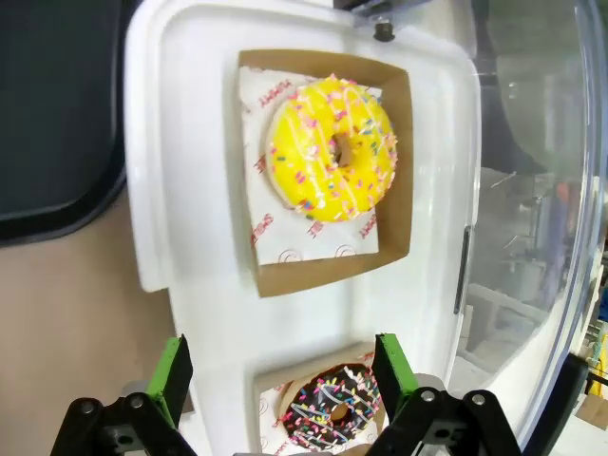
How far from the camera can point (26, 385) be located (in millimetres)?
179

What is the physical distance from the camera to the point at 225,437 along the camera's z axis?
223mm

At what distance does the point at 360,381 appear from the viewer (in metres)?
0.224

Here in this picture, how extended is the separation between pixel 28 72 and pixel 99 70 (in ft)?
0.170

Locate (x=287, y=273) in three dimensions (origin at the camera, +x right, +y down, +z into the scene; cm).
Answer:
(-0.7, 2.0, 20.4)

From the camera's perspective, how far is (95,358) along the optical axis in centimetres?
19.2

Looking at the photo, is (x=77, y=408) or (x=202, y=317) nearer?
(x=77, y=408)

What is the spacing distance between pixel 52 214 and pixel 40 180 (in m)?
0.022

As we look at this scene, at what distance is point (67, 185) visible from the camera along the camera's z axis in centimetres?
16.9

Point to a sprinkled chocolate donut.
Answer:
[331,408]

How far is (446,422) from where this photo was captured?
0.080 m

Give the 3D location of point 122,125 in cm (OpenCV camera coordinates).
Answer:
(-10.0, -6.4, 17.1)

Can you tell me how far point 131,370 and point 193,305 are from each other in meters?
0.068

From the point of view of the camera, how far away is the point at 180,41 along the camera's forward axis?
165 mm

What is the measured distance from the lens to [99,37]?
156 mm

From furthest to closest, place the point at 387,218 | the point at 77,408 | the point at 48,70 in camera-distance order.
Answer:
the point at 387,218 > the point at 48,70 > the point at 77,408

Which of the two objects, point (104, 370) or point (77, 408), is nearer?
point (77, 408)

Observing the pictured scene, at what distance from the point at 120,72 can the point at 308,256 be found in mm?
159
